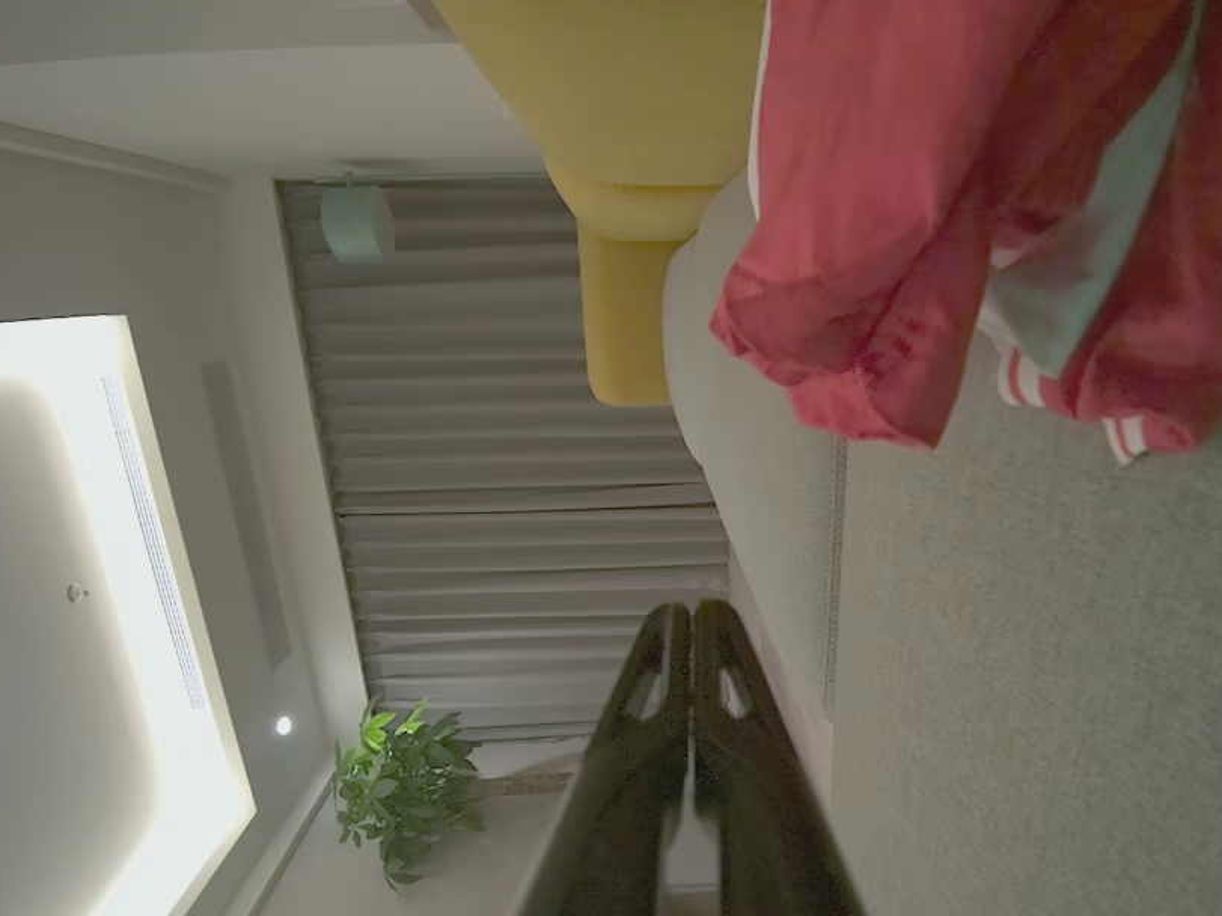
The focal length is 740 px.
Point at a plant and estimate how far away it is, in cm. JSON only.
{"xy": [406, 772], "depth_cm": 338.6}
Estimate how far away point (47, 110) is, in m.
1.891
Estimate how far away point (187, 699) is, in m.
2.961
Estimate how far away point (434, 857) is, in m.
3.437
